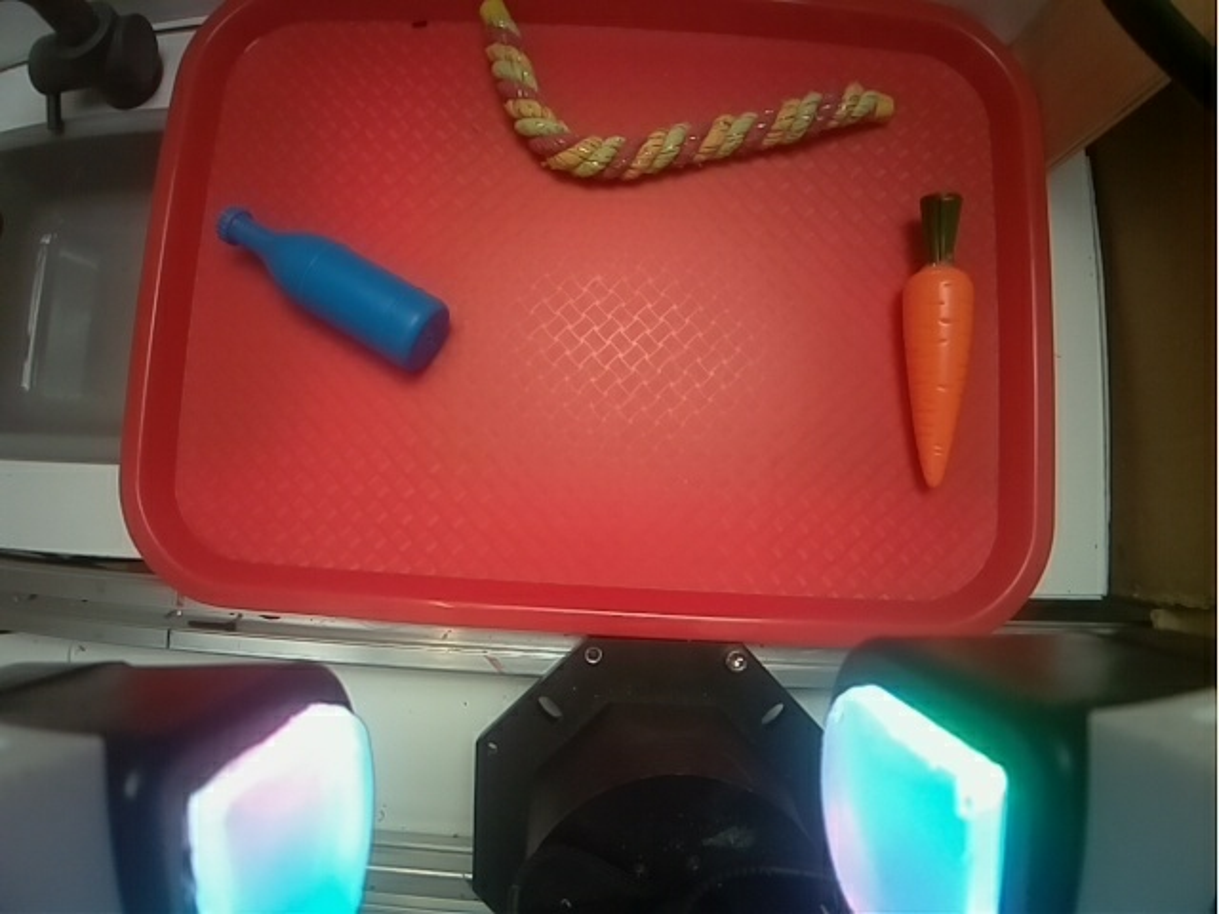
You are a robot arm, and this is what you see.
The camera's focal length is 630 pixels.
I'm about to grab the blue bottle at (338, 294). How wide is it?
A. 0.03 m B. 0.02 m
A
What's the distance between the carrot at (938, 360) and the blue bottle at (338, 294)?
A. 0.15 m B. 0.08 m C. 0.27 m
C
